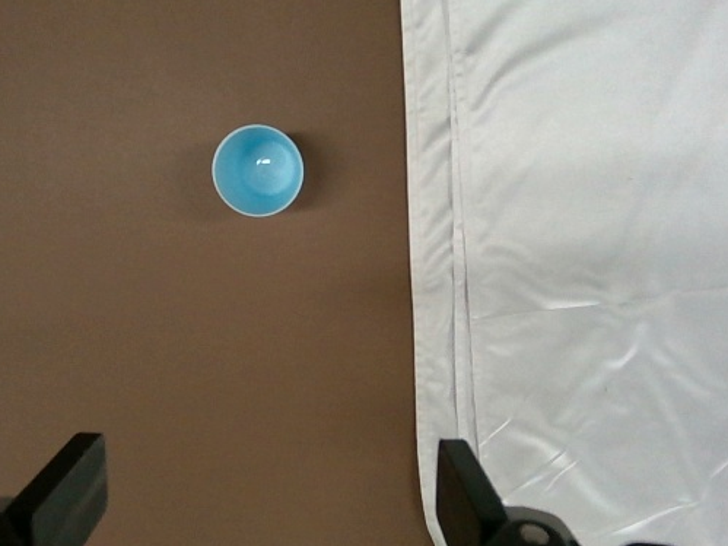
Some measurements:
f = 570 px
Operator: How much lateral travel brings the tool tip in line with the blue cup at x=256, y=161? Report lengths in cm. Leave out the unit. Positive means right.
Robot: -4.1
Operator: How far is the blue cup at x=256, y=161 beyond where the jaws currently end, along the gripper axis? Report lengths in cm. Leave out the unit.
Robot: 39.6
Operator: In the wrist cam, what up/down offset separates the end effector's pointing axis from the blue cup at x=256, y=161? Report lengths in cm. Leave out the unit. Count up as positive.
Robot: 11.5
